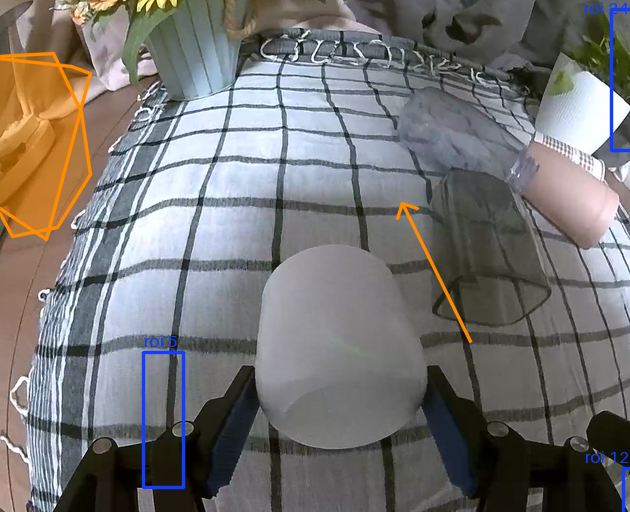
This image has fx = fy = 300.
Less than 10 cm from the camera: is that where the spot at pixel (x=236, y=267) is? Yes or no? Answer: No
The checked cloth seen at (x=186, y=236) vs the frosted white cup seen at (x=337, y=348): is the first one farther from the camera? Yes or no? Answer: Yes
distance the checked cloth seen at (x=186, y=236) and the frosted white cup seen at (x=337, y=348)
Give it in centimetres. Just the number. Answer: 15.8
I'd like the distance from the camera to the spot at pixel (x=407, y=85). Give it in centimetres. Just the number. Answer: 37.6
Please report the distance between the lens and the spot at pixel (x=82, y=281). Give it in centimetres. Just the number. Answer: 17.7
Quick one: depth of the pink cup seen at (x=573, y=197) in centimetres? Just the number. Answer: 19.7
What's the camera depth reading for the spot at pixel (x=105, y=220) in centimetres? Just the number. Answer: 20.9
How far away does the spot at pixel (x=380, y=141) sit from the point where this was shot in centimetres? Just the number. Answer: 27.8
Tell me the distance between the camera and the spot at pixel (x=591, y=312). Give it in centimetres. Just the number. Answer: 18.2
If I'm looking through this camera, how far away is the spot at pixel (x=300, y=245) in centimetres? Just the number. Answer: 20.2
